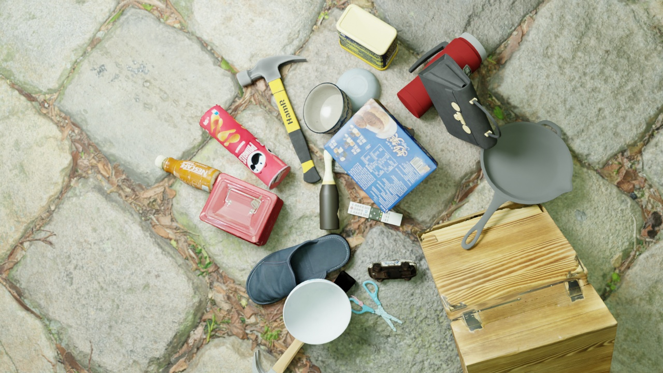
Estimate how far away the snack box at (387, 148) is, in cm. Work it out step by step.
Edges: (349, 120), (414, 188)
True size parallel to the image plane ≈ 20.9 cm
Size in pixels = √((414 - 349)² + (188 - 120)²) = 94 px
Focal length ≈ 480 px
Depth = focal length · true size / size in pixels = 480 · 20.9 / 94 = 106.7 cm
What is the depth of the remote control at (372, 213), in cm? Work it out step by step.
Edges: (348, 207), (401, 220)
True size parallel to the image plane ≈ 12.7 cm
Size in pixels = √((401 - 348)² + (220 - 207)²) = 55 px
Depth = focal length · true size / size in pixels = 480 · 12.7 / 55 = 110.8 cm
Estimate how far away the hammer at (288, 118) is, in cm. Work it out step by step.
Edges: (244, 70), (318, 181)
True size parallel to the image plane ≈ 31.9 cm
Size in pixels = √((318 - 244)² + (181 - 70)²) = 133 px
Depth = focal length · true size / size in pixels = 480 · 31.9 / 133 = 115.1 cm
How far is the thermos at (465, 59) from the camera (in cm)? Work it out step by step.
Edges: (401, 102), (477, 39)
True size parallel to the image plane ≈ 22.1 cm
Size in pixels = √((477 - 401)² + (102 - 39)²) = 99 px
Depth = focal length · true size / size in pixels = 480 · 22.1 / 99 = 107.2 cm
